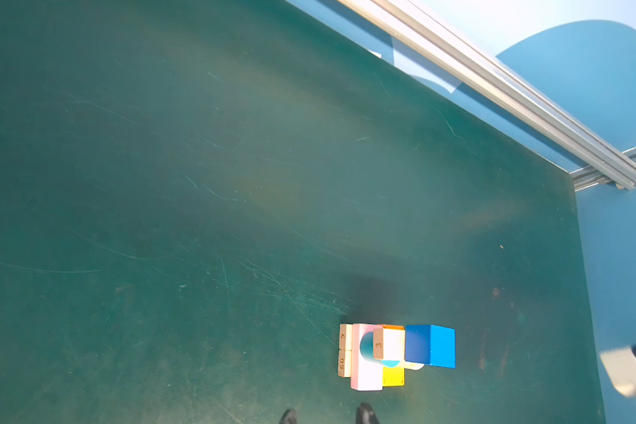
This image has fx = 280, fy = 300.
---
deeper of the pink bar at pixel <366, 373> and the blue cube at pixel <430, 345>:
the pink bar
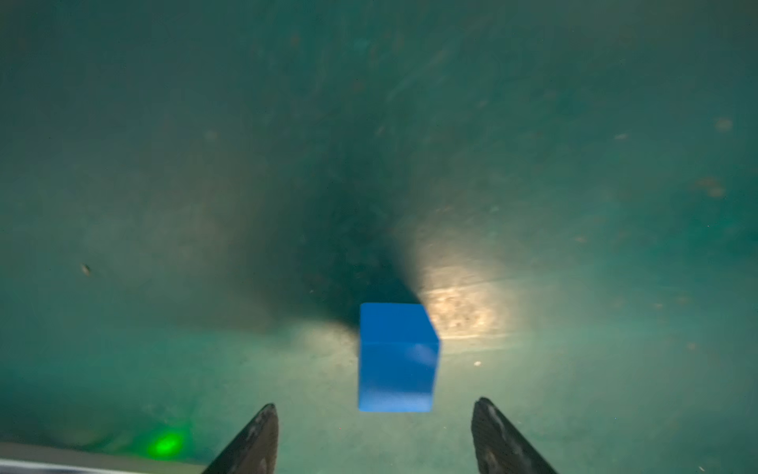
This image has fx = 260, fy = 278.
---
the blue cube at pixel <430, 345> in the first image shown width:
41mm
